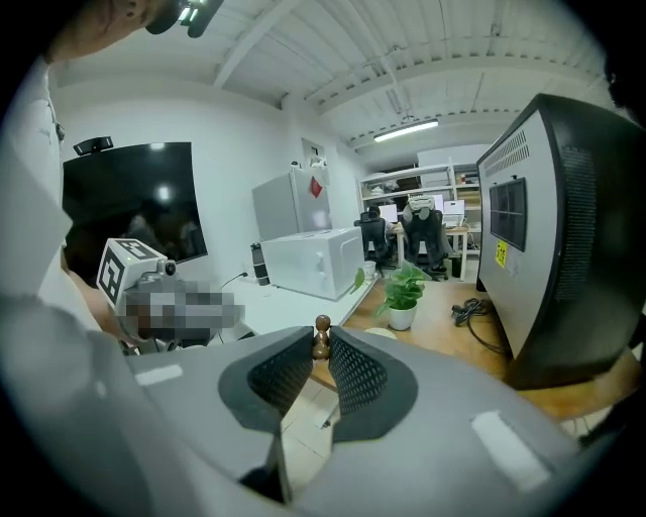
Need depth of pixel (273, 158) from the camera. Roughly 5 feet.
Which has the larger depth value, pixel (231, 224) or pixel (407, 161)? Pixel (407, 161).
Depth order question: does pixel (322, 219) come after pixel (287, 148) going away from the camera? No.
Quick check: how far is pixel (273, 158) from pixel (287, 148)? Roughly 1 foot.
depth of pixel (278, 142) Roughly 5 feet.
What's the camera's distance to pixel (457, 209)? Roughly 6 feet.
what is distance between pixel (457, 209) and pixel (278, 142) Roughly 9 feet.
